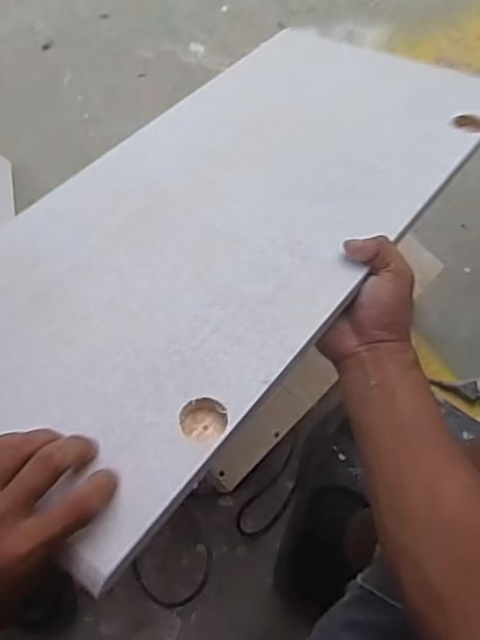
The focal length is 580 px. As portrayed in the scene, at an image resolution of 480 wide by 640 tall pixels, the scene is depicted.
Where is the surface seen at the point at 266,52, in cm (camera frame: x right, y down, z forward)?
(3.2, -35.2, 76.3)

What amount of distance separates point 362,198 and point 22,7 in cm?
103.3

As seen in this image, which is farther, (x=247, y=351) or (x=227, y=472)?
(x=227, y=472)

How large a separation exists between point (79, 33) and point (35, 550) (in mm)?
1159

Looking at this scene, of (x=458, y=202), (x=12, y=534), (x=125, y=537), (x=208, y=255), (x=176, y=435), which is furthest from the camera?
(x=458, y=202)

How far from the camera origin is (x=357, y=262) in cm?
50.9

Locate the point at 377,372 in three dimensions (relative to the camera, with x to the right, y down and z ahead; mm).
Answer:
(107, 42, 485)

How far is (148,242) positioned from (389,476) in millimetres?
284

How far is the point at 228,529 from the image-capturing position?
855 mm

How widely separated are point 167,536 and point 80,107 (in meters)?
0.795

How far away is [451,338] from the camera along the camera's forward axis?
101.1 cm

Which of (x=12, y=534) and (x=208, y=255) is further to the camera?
(x=208, y=255)

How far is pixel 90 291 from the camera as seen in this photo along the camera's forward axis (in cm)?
50.5

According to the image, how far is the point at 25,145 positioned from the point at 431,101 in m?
0.740

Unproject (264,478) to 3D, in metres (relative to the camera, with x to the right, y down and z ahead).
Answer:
(0.031, 0.231, 0.871)

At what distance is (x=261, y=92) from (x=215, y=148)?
0.116 metres

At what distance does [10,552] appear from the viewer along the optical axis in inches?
13.07

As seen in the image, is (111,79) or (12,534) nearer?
(12,534)

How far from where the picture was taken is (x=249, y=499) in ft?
2.830

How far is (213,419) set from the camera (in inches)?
17.13

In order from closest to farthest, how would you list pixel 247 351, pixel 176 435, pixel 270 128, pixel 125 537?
pixel 125 537 → pixel 176 435 → pixel 247 351 → pixel 270 128

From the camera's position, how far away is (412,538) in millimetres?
421

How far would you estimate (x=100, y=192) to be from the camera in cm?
59.0
